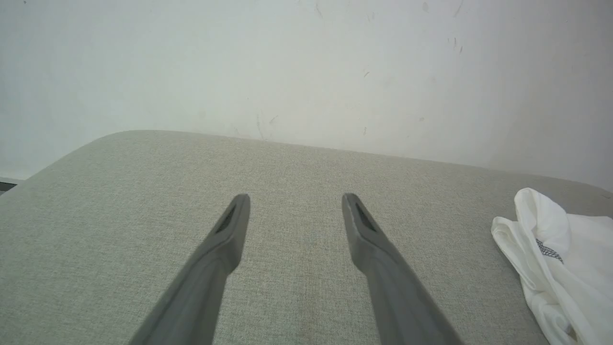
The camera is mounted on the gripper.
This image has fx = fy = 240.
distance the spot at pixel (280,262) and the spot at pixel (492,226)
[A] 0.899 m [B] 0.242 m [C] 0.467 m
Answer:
[B] 0.242 m
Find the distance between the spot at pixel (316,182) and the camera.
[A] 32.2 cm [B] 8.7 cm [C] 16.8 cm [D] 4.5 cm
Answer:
[A] 32.2 cm
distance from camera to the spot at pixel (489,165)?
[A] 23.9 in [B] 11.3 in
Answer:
[A] 23.9 in
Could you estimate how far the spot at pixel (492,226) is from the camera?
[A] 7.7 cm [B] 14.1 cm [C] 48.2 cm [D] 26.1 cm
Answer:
[D] 26.1 cm
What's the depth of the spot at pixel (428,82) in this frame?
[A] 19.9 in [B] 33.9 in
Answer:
[A] 19.9 in
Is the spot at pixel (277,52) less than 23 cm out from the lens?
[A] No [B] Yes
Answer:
[A] No
